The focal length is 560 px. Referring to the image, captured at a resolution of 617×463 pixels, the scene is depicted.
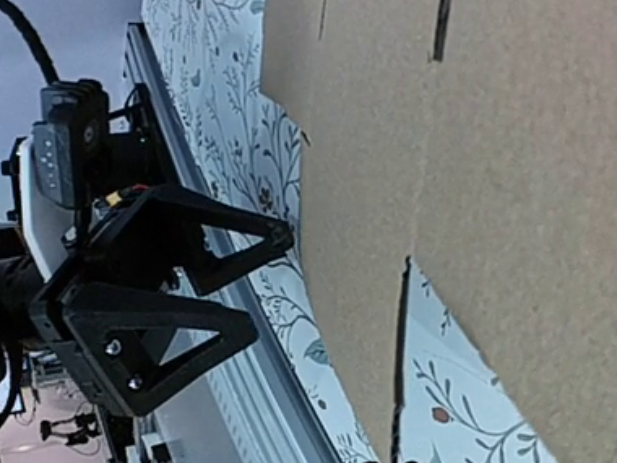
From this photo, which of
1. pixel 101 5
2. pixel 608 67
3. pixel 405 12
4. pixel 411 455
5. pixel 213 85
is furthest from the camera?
pixel 101 5

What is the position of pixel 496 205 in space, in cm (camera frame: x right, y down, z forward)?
(5.9, -0.8, 16.9)

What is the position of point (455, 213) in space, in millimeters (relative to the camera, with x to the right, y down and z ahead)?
(50, -6, 186)

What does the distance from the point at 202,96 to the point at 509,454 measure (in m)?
0.332

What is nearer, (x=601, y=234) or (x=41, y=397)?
(x=601, y=234)

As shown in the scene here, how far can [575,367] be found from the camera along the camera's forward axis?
147 mm

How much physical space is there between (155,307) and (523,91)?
0.164m

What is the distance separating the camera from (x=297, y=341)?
31.2 cm

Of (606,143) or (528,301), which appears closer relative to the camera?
(606,143)

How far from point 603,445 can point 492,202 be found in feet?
0.278

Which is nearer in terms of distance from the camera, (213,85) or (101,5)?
(213,85)

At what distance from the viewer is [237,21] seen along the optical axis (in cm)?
33.1

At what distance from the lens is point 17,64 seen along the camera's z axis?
0.610 m

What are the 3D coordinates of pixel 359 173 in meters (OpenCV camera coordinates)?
(0.022, -0.025, 0.235)

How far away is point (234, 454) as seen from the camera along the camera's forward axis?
473 millimetres

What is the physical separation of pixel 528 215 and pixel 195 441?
556mm

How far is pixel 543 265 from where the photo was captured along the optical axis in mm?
155

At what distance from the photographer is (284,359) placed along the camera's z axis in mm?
337

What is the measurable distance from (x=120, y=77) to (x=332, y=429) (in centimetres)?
58.6

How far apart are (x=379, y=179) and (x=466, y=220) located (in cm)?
5.1

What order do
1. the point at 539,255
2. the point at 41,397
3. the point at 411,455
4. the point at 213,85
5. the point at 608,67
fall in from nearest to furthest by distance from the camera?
the point at 608,67, the point at 539,255, the point at 411,455, the point at 213,85, the point at 41,397

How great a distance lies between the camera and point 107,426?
3232 millimetres

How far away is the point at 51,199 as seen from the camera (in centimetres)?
23.3
